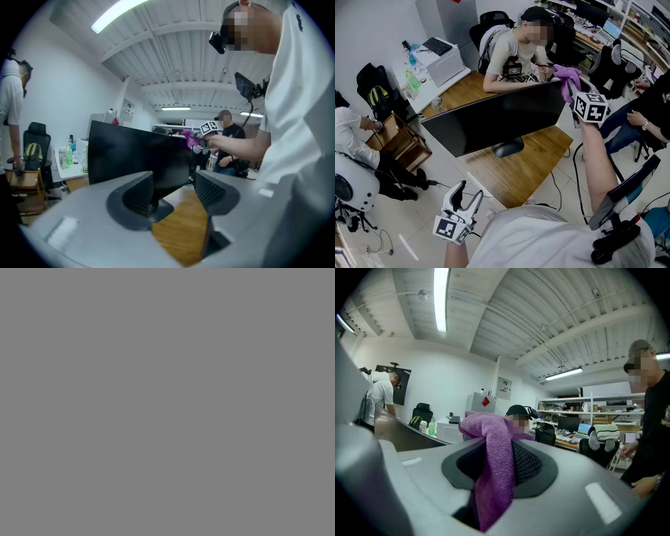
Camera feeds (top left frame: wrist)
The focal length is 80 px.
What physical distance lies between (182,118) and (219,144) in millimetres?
3531

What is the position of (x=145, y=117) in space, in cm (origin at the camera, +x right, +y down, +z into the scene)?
(-103.6, -63.6, 312.8)

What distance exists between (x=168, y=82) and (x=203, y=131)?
7.336 ft

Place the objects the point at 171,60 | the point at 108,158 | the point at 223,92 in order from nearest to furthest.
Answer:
the point at 108,158, the point at 171,60, the point at 223,92

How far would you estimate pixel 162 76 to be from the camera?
1.876 meters

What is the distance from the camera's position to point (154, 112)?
381.9 cm

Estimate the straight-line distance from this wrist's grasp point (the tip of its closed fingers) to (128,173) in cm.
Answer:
22.0

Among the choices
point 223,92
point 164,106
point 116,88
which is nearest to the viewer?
point 116,88

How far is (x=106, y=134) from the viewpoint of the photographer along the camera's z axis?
0.651 feet

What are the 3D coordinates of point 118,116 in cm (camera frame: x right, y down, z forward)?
(-126.3, -42.8, 170.0)

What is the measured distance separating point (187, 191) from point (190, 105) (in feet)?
11.028

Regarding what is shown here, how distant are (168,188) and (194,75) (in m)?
2.314

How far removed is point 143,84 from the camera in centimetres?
225.8

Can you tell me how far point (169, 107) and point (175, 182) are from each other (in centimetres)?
279.8

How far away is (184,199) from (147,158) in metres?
0.427

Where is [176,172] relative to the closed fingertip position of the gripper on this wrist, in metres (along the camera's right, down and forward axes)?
(0.031, 0.177, 0.328)

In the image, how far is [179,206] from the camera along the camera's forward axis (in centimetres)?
37.8

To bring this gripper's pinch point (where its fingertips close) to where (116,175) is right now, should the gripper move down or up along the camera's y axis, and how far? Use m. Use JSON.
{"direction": "down", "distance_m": 0.086}

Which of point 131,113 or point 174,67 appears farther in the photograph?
point 131,113

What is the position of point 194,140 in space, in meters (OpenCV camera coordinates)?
(0.158, 0.051, 0.522)

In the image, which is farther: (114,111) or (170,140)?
(114,111)

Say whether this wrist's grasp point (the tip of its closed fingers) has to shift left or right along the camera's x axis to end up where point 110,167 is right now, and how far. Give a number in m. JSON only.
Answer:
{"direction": "left", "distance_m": 0.194}

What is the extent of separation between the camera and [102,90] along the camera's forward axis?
1332 mm

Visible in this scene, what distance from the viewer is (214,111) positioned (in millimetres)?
3090

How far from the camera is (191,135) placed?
537 millimetres

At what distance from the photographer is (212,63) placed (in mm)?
1252
